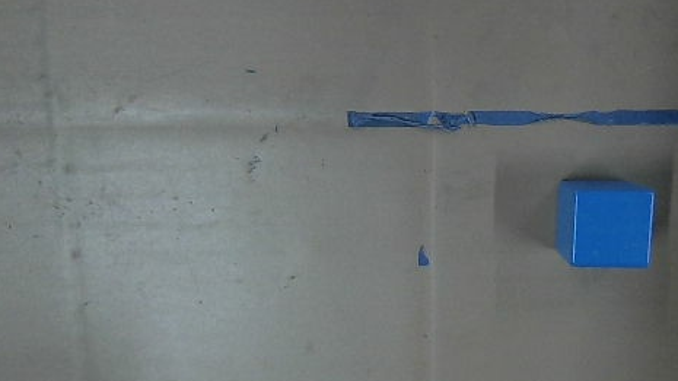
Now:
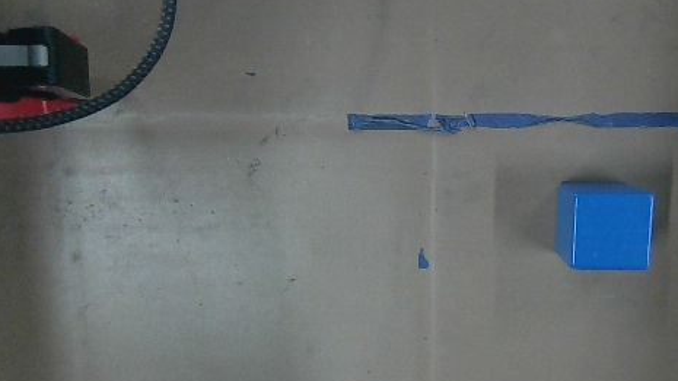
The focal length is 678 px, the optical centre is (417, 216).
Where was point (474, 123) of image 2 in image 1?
[474, 120]
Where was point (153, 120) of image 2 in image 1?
[153, 118]
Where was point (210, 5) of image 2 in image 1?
[210, 2]
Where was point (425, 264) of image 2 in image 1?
[424, 262]
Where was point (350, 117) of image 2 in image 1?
[350, 114]
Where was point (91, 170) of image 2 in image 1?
[90, 167]
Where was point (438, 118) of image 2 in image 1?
[437, 116]
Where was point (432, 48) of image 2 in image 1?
[432, 46]
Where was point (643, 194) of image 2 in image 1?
[644, 192]
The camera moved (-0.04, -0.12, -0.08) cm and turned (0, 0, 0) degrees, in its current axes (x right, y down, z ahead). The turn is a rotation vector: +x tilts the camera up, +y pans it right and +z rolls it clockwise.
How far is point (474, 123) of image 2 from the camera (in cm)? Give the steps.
Match in image 1: (474, 120)
Lens distortion: small
With the camera's turn undone = (474, 120) rotated by (0, 0, 0) degrees = (474, 120)
Shift in y = 120 - 123 = -3 px, too small to triangulate
Estimated depth ≈ 45.7 cm
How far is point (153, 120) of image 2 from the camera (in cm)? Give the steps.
Match in image 1: (153, 118)
Lens distortion: small
With the camera's turn undone = (153, 118) rotated by (0, 0, 0) degrees = (153, 118)
Shift in y = 118 - 120 = -2 px, too small to triangulate
Estimated depth ≈ 45.6 cm
